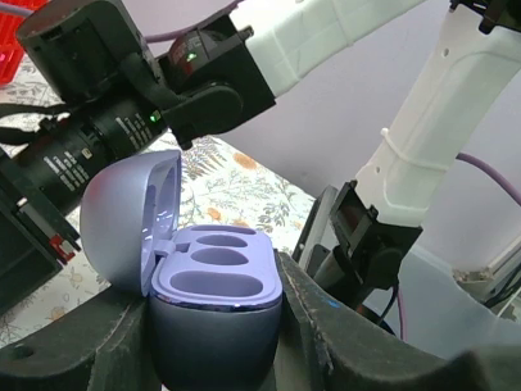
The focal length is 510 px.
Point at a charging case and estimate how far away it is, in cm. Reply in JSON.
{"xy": [209, 281], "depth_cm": 10.5}
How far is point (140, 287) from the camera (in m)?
0.10
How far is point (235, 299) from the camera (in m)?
0.10
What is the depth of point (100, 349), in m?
0.08
